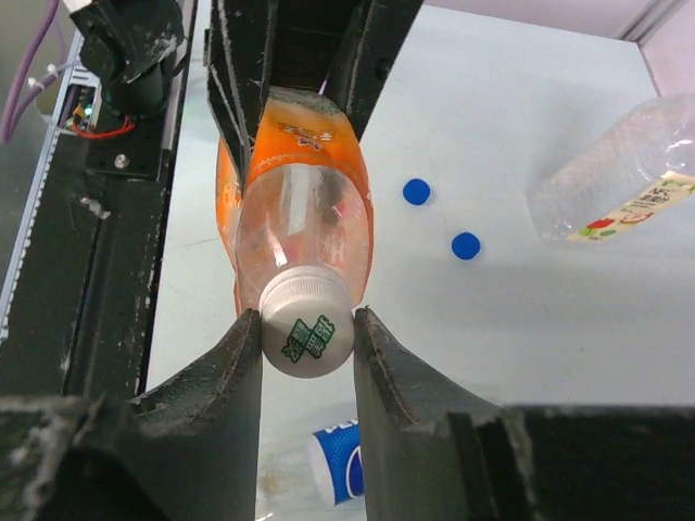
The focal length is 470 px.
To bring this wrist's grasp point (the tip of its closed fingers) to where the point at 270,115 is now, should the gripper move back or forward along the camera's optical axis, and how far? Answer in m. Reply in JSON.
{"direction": "forward", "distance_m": 0.041}

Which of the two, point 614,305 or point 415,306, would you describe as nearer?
point 415,306

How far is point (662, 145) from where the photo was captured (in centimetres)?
43.4

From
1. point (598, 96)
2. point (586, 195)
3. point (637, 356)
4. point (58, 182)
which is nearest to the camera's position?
point (58, 182)

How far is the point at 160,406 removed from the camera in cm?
7.3

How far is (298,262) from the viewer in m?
0.151

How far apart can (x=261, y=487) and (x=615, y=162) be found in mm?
509

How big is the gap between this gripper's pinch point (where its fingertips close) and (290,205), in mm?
42

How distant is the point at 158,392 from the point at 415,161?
0.536 meters

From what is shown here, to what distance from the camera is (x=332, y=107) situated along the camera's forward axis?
0.206 m

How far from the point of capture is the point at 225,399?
0.077 meters

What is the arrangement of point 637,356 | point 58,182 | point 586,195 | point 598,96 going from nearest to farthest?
point 58,182 < point 586,195 < point 637,356 < point 598,96

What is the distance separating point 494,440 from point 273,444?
0.188 feet

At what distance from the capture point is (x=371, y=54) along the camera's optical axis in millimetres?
196

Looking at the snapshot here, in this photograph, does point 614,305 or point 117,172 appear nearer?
point 117,172

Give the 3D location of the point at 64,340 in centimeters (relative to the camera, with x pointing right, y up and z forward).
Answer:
(-25.1, -7.1, 39.3)

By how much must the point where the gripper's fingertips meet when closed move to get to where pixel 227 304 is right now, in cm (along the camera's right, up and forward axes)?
(-10.6, -2.5, 30.1)

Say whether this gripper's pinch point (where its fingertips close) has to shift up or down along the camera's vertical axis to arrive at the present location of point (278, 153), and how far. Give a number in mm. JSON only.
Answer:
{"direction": "up", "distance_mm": 59}

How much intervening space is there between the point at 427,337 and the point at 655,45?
675 millimetres

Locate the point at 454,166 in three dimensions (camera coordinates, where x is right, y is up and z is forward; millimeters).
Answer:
(132, 117, 595)

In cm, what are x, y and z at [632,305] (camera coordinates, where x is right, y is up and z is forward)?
(33.8, -5.4, 58.1)

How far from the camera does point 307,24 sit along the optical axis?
7.99 inches

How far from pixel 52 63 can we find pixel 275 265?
1.726ft

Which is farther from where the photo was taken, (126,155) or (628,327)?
(628,327)

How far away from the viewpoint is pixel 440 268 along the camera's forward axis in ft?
1.735

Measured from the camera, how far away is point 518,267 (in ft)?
1.833

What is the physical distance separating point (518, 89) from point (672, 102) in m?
0.277
